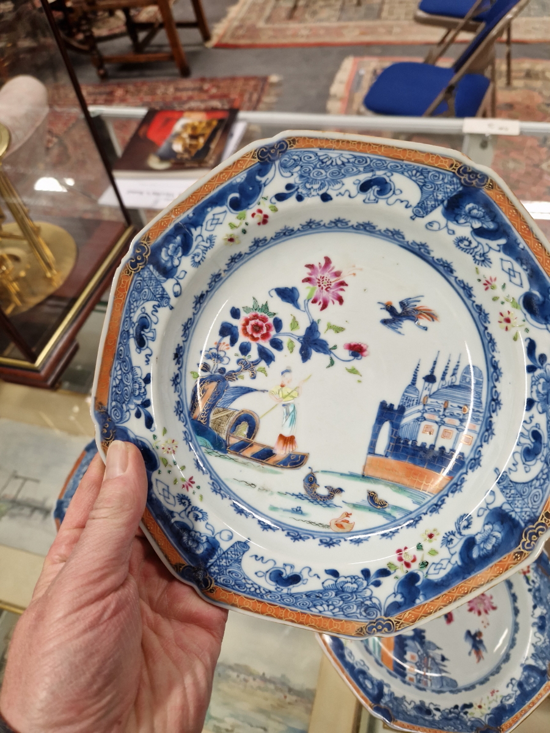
depth at the book on table: 45.3 in.
